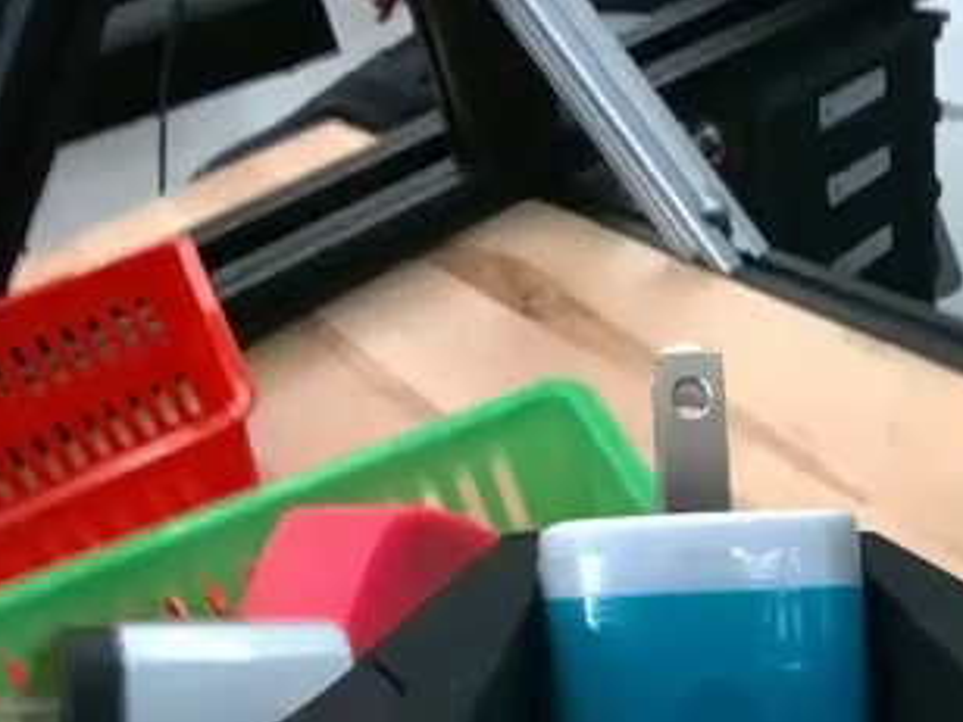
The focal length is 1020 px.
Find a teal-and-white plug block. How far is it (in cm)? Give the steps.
Pixel: (708, 698)
Edge pixels: (549, 658), (860, 636)
Size in pixels = sqrt((860 - 549)**2 + (658 - 636)**2) = 312 px
Physical size ~ 2.7 cm
Depth = focal length * physical size / size in pixels = 1020 * 2.7 / 312 = 8.8 cm
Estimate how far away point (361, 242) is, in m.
0.348
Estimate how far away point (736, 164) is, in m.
0.436
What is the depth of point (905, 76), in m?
0.479
